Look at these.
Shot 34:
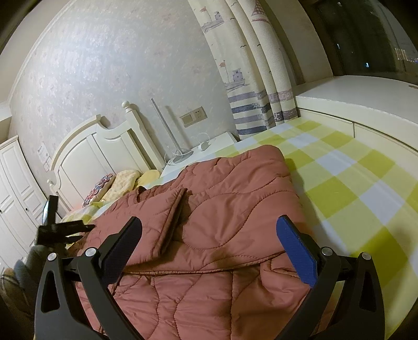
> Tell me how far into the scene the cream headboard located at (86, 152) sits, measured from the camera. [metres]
approximately 1.150 meters
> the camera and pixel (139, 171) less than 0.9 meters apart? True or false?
false
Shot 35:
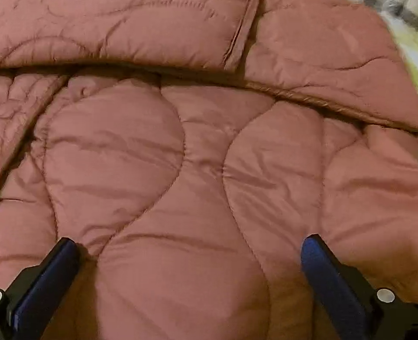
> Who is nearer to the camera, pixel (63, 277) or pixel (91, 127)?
pixel (63, 277)
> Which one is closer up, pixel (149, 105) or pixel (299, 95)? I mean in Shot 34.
pixel (299, 95)
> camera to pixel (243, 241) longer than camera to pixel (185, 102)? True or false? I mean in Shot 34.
false
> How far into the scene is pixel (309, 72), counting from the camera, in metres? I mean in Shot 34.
approximately 0.527 meters
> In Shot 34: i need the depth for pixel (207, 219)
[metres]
approximately 0.190 meters
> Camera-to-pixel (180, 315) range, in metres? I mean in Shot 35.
approximately 0.097 meters
